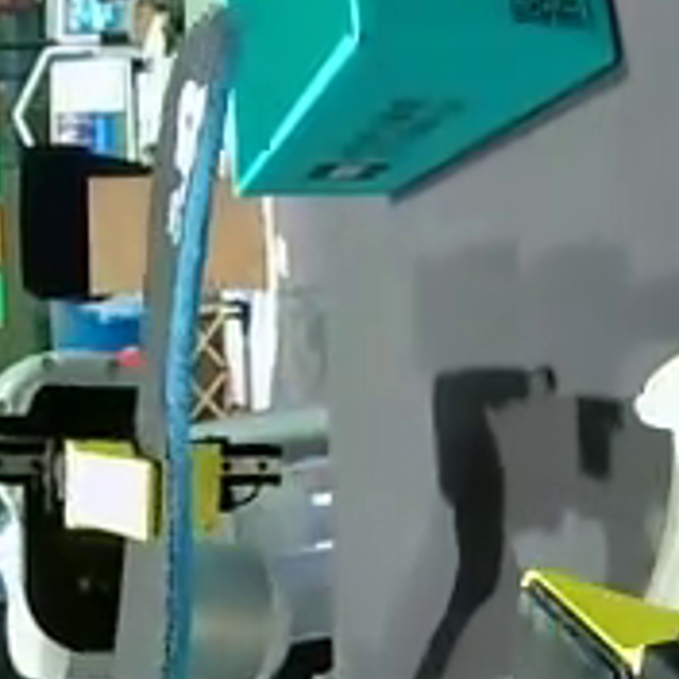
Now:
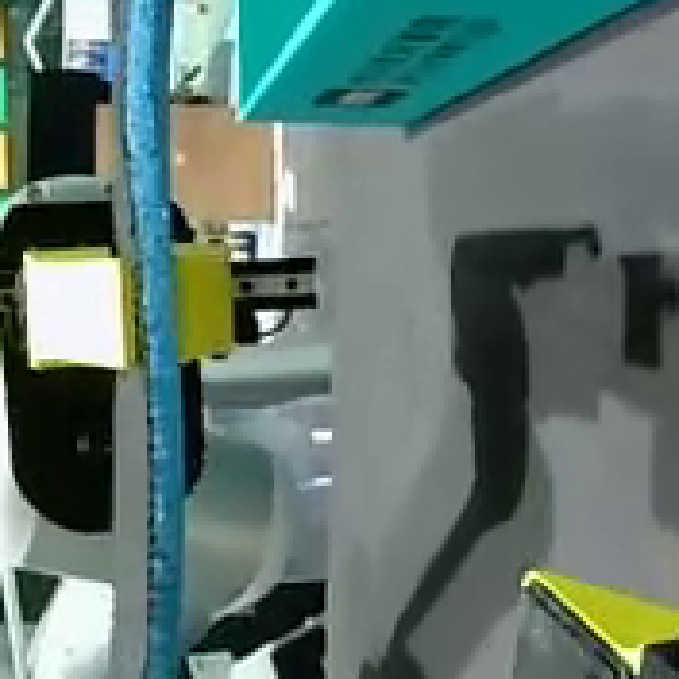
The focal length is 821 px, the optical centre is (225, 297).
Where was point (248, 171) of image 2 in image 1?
[241, 240]
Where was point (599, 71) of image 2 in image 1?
[558, 140]
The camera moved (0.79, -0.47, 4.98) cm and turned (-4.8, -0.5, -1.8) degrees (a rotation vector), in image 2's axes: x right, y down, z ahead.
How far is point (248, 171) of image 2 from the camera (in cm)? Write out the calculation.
Match in image 1: (241, 240)
Lens distortion: small
Without the rotation = (241, 240) rotated by (4.8, 0.5, 1.8) degrees = (251, 171)
Parallax in x = 251 - 248 = 3 px, too small to triangulate
Estimated depth ≈ 506.1 cm
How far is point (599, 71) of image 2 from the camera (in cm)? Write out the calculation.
Match in image 1: (558, 140)
Lens distortion: too large to triangulate
Estimated depth ≈ 36.8 cm
